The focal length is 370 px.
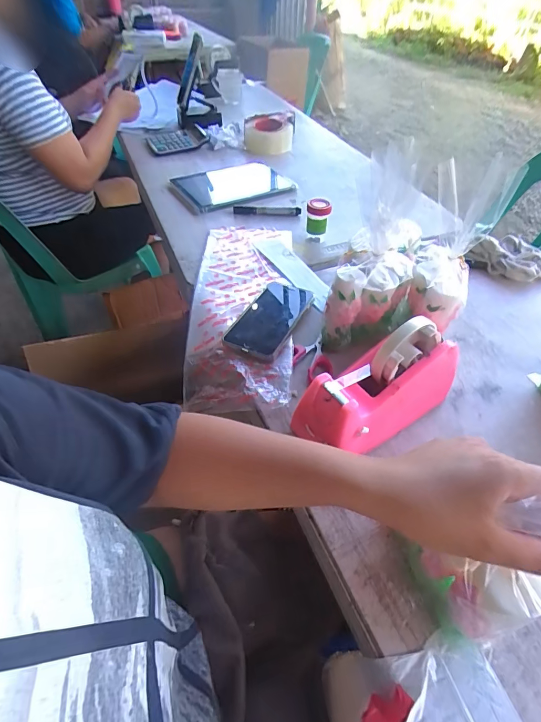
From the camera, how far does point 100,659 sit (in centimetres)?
18.3

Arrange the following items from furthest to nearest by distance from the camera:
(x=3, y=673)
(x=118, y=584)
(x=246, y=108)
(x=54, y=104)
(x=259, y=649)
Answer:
1. (x=246, y=108)
2. (x=54, y=104)
3. (x=259, y=649)
4. (x=118, y=584)
5. (x=3, y=673)

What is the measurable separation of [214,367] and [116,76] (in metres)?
1.111

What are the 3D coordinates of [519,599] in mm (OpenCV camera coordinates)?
(149, 143, 224)

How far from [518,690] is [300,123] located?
1296 millimetres

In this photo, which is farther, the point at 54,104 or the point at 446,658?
the point at 54,104

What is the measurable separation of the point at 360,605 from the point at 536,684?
135 millimetres

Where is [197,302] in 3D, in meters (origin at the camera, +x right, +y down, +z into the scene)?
(-0.112, -0.090, 0.578)

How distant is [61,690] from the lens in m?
0.163

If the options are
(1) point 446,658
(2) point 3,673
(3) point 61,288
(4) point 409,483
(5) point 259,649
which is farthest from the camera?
(3) point 61,288

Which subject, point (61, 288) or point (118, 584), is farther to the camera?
point (61, 288)

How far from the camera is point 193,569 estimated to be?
460 mm

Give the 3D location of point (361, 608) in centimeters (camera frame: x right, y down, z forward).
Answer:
(7.7, 21.0, 31.7)

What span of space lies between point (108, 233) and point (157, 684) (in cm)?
114.4

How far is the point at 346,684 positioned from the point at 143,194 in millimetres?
858

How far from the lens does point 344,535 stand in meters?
0.354

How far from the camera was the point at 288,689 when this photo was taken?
16.84 inches

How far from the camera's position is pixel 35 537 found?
18.7 centimetres

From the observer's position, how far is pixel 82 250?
3.594ft

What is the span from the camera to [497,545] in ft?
0.704

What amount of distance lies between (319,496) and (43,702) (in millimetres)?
176

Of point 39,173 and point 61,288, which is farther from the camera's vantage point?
point 61,288

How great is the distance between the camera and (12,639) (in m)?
0.152
